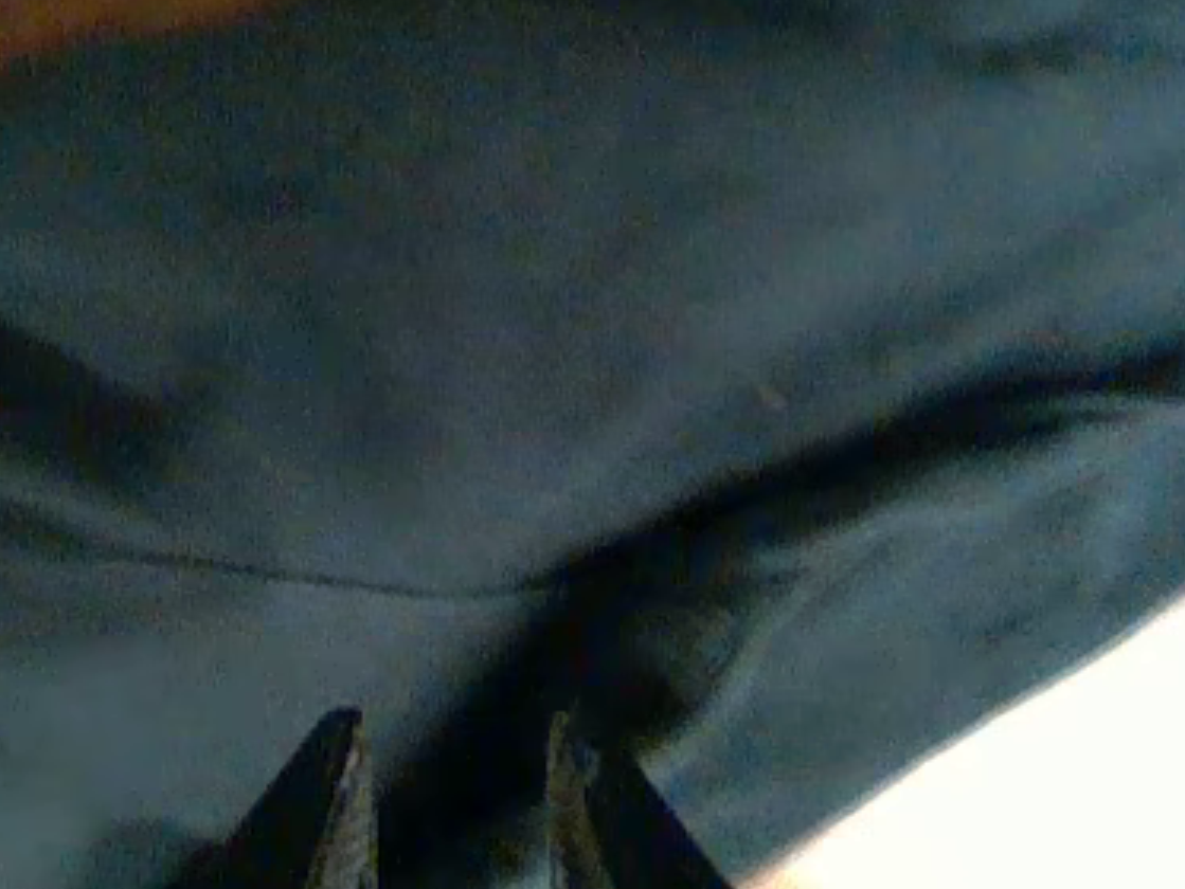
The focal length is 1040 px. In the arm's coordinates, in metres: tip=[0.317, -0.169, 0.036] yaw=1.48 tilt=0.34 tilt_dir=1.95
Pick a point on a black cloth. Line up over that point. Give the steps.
Black cloth: pixel (662, 328)
Going straight down, the gripper lands at: (343, 520)
Error right in the picture: about 0.049 m
Error up in the picture: about 0.025 m
Picture right, in the arm's axes = (cos(yaw), sin(yaw)) = (cos(1.48), sin(1.48)) = (0.091, 0.996)
Picture up, in the arm's axes = (-sin(yaw), cos(yaw)) = (-0.996, 0.091)
Move = error right * picture right + error up * picture up = 0.049 * (0.091, 0.996) + 0.025 * (-0.996, 0.091) = (-0.020, 0.051) m
Target = tip + move = (0.317, -0.169) + (-0.020, 0.051) = (0.297, -0.118) m
Length of the move = sqrt((-0.020)^2 + 0.051^2) = 0.055 m
Already lined up (within 0.02 m)? 0.055 >= 0.02, so no
